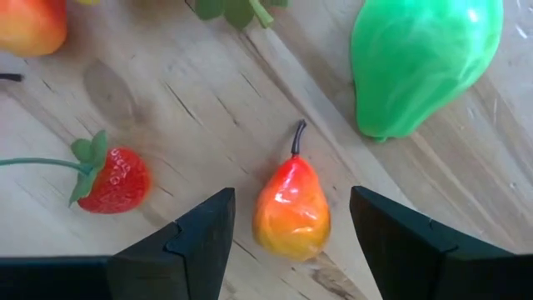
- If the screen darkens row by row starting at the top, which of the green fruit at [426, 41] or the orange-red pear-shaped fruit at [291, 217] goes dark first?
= the green fruit
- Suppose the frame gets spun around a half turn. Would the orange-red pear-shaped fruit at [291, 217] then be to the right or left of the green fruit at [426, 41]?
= right
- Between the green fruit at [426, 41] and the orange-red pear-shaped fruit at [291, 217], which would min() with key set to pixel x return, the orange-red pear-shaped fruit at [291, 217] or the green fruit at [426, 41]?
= the orange-red pear-shaped fruit
